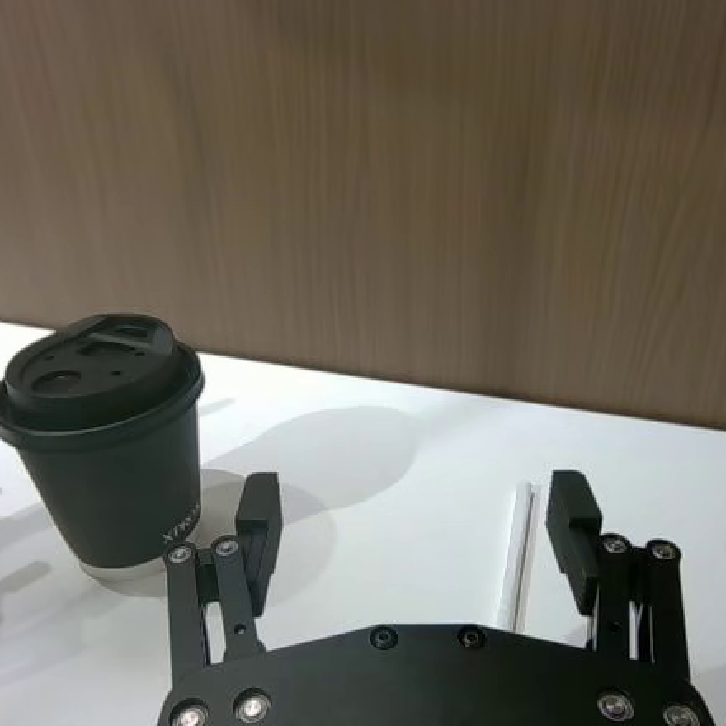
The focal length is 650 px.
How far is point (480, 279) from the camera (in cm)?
41.5
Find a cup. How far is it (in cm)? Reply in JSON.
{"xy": [109, 441], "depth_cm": 25.7}
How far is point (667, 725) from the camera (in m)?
0.100
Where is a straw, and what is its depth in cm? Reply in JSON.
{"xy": [517, 553], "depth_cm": 32.3}
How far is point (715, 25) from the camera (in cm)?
31.2
